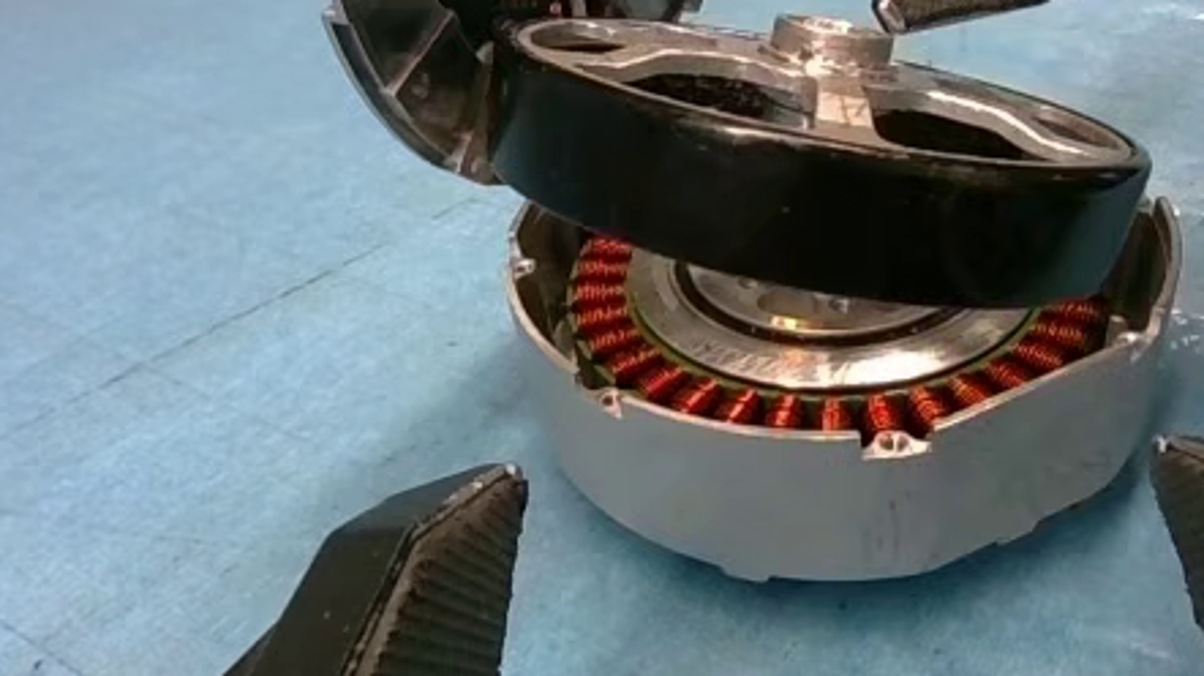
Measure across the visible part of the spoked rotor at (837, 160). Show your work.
True size ≈ 7.3 cm
Edge pixels: (491, 101), (1133, 211)
Size in pixels = sqrt((1133 - 491)^2 + (211 - 101)^2) = 651 px
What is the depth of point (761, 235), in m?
0.107
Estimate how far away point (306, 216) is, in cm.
22.4
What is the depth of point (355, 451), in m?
0.165
